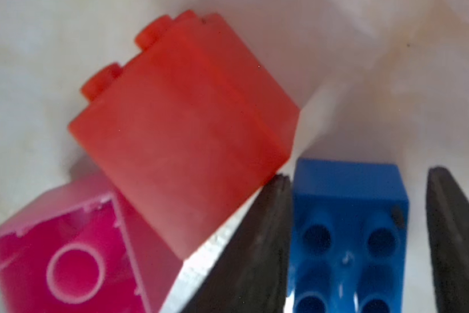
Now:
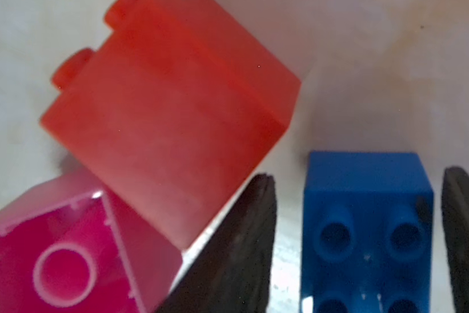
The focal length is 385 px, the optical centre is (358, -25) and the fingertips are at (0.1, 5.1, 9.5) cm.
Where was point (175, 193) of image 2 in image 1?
[180, 205]
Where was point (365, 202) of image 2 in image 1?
[345, 207]
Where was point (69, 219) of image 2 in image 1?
[78, 223]
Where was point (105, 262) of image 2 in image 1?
[113, 262]
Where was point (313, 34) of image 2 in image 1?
[308, 52]
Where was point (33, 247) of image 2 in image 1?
[46, 247]
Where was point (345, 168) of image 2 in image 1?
[330, 175]
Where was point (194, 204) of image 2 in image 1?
[196, 217]
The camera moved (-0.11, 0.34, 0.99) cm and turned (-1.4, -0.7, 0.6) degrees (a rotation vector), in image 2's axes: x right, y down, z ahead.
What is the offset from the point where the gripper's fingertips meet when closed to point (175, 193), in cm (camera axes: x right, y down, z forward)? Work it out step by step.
Same point in image 1: (180, 205)
Lens distortion: small
Corrected for the turn = (180, 205) rotated by (1.4, 0.7, -0.6) degrees = (190, 193)
Parallax in x = 190 - 175 = 15 px
Pixels from centre = 190 - 358 = -168 px
Depth = (focal length * move right - pixels from centre * move ahead) / parallax = (385 * (-0.11) - (-168) * 0.99) / 15 = (-42.35 - (-166.32)) / 15 = 123.97 / 15 = 8.3 cm
Right of the camera: about -3.9 cm
Down from the camera: about 4.4 cm
From the fingertips = (right, down, depth) - fingertips = (-3.9, 4.4, 8.3) - (0.1, 5.1, 9.5) = (-4.0, -0.7, -1.2) cm
Would closing now pinch that exact spot? maybe
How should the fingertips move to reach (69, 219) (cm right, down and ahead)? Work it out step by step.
Same point in image 1: (78, 223)
Lens distortion: small
Corrected for the turn = (78, 223) rotated by (1.4, 0.7, -0.6) degrees = (92, 211)
Parallax in x = 92 - 69 = 23 px
Pixels from centre = 92 - 358 = -266 px
Depth = (focal length * move right - pixels from centre * move ahead) / parallax = (385 * (-0.11) - (-266) * 0.99) / 23 = (-42.35 - (-263.34)) / 23 = 220.99 / 23 = 9.6 cm
Right of the camera: about -7.2 cm
Down from the camera: about 5.7 cm
From the fingertips = (right, down, depth) - fingertips = (-7.2, 5.7, 9.6) - (0.1, 5.1, 9.5) = (-7.3, 0.6, 0.1) cm
Would closing now pinch that exact spot? no
